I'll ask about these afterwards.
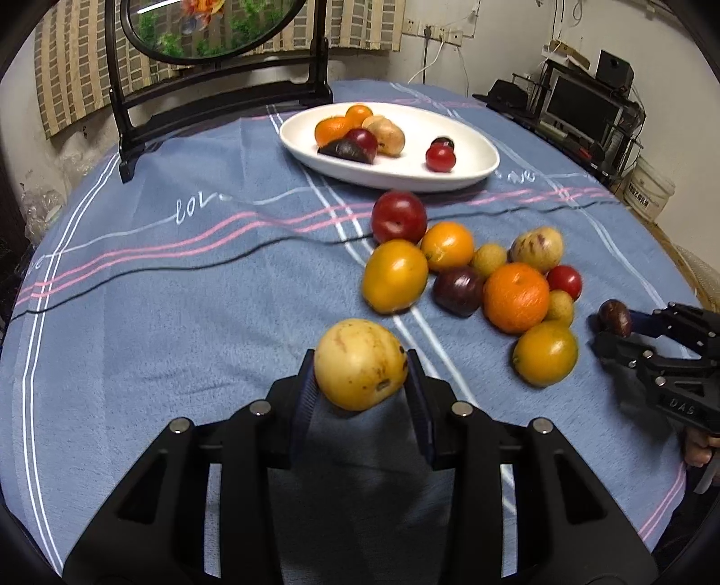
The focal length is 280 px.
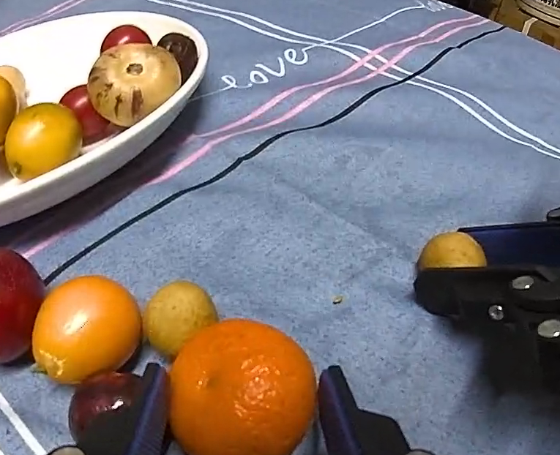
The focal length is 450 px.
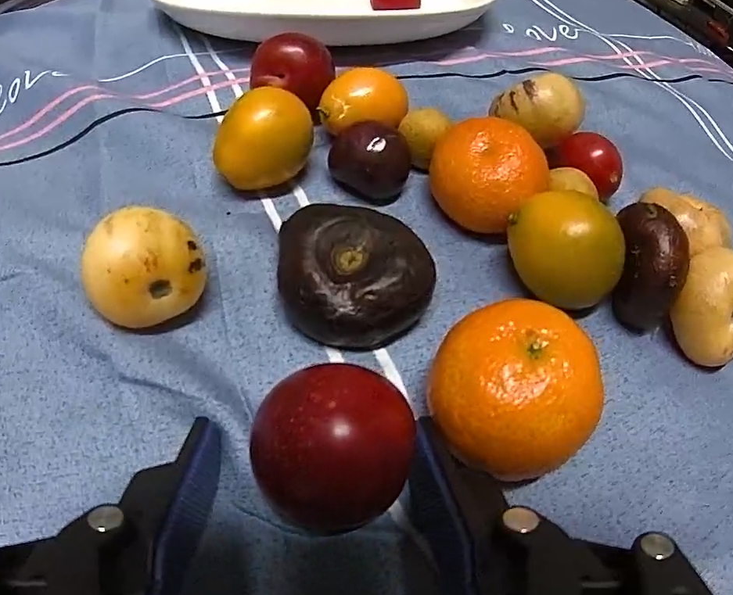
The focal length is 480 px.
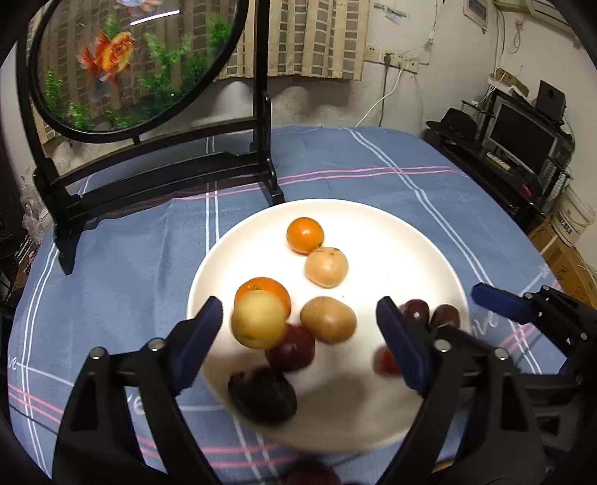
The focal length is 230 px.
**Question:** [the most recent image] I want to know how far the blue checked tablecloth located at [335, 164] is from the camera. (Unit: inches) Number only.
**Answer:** 15

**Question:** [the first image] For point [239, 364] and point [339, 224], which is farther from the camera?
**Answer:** point [339, 224]

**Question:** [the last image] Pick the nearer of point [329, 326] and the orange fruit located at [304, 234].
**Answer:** point [329, 326]

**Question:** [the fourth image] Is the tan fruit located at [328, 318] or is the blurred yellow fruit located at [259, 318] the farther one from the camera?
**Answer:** tan fruit

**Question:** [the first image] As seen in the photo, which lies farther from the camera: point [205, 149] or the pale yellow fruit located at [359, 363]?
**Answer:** point [205, 149]

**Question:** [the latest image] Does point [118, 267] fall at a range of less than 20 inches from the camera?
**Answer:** Yes

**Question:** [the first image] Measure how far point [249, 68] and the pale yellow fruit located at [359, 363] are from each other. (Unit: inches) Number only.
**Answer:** 18

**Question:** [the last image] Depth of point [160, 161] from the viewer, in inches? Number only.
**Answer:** 15

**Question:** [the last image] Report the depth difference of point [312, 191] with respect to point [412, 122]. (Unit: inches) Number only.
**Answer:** -28

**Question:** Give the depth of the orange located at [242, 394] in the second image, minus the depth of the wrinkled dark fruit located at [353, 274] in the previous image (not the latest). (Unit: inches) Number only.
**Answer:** -1

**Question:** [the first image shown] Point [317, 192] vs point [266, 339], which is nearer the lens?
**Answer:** point [266, 339]

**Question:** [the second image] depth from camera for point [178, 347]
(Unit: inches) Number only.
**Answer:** 5

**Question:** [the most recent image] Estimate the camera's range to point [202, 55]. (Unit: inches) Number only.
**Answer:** 7

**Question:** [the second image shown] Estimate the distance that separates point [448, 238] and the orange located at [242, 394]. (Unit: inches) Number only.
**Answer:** 4

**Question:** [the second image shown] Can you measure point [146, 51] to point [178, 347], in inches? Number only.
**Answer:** 6

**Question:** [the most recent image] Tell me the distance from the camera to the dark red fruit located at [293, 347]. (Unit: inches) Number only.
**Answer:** 6

